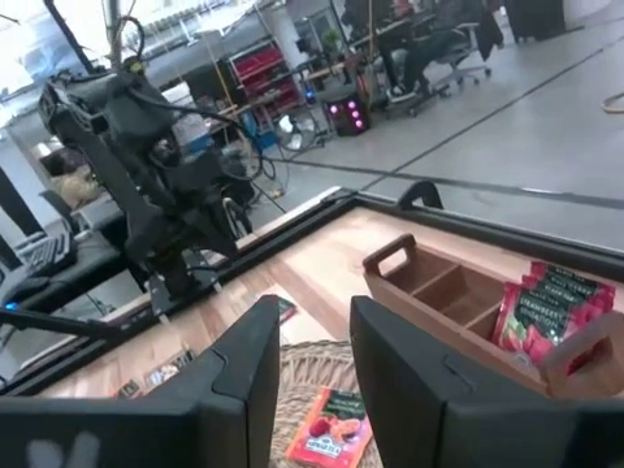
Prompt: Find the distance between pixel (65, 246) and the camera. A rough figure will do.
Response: 114 cm

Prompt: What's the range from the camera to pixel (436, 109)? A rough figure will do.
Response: 464 cm

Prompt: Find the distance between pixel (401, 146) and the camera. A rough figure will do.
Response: 408 cm

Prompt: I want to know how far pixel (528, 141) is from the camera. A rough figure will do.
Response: 306 cm

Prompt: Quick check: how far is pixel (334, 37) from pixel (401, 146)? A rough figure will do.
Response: 159 cm

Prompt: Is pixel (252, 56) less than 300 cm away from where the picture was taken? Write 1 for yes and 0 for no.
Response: 0

